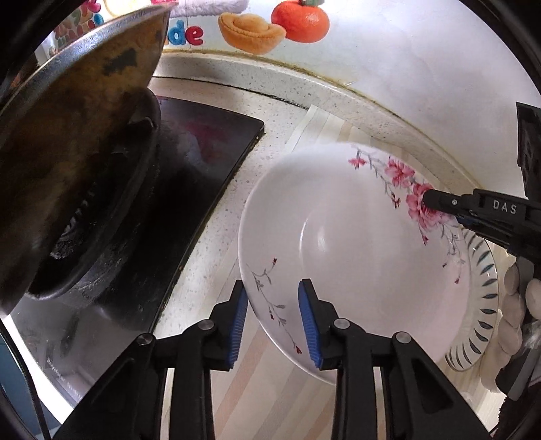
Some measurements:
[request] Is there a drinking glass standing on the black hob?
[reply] No, there is not.
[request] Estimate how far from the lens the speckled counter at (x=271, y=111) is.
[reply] That's 22.3 centimeters.
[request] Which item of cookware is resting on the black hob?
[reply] A dark wok.
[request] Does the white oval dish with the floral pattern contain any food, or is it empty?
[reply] The white oval dish is empty.
